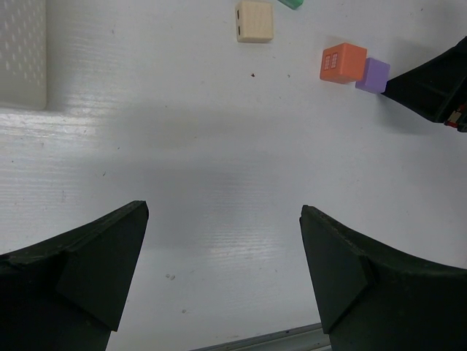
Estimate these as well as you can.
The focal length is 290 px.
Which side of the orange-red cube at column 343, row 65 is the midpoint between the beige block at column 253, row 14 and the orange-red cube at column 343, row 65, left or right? left
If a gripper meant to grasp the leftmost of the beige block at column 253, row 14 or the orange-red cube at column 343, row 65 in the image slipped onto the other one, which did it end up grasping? the orange-red cube
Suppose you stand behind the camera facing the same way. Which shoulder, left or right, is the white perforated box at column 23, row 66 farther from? right
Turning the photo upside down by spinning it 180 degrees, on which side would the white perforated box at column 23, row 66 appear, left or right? right
